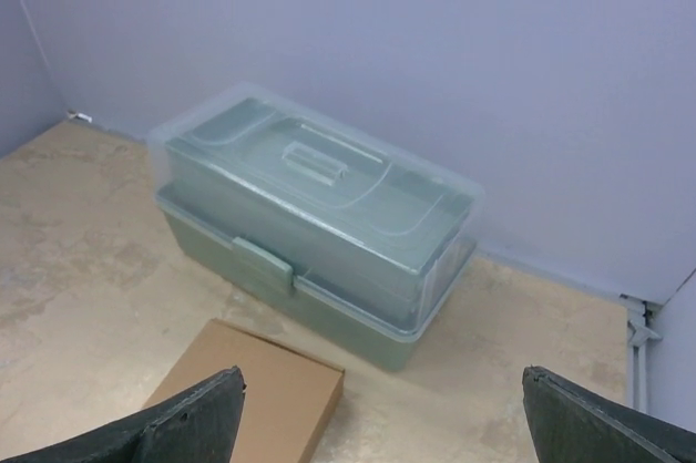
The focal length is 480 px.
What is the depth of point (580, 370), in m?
0.695
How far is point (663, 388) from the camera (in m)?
0.700
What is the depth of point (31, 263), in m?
0.702
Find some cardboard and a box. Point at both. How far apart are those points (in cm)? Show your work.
Cardboard: pixel (294, 382), depth ~ 56.2 cm
Box: pixel (324, 218), depth ~ 53.5 cm
Gap across the image ~ 19.2 cm
Depth gap = 56.2 - 53.5 = 2.7 cm
Straight-line distance = sqrt(gap across the image**2 + depth gap**2) = sqrt(19.2**2 + 2.7**2) = 19.4 cm
